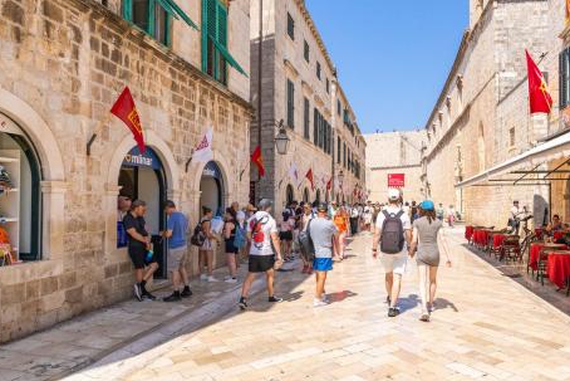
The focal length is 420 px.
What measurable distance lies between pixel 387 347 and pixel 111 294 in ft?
14.3

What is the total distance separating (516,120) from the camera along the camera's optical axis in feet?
52.4

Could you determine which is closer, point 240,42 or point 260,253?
point 260,253

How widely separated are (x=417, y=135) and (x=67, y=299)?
68316mm

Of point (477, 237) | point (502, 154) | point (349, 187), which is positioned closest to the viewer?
point (477, 237)

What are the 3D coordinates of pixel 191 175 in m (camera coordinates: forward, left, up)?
(8.81, 1.89, 0.30)

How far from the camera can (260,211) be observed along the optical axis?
6253mm

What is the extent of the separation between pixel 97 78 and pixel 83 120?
0.69 metres

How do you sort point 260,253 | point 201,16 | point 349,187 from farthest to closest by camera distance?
1. point 349,187
2. point 201,16
3. point 260,253

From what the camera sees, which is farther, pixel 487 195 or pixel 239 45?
pixel 487 195

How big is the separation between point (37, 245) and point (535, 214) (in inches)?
609

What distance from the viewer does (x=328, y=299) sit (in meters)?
6.63

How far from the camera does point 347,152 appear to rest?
34840mm

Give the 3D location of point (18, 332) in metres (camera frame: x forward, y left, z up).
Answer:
(4.99, 3.01, -1.62)

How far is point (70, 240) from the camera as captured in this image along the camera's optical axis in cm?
581

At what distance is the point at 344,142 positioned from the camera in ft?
107

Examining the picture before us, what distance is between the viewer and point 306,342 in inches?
178

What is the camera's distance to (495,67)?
1917 centimetres

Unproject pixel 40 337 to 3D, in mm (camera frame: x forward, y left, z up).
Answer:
(5001, 2774, -1692)

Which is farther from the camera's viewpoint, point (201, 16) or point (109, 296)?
point (201, 16)

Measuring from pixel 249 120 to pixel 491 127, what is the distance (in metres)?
13.7

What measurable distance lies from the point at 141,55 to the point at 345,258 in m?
7.70

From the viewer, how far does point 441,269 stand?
966cm
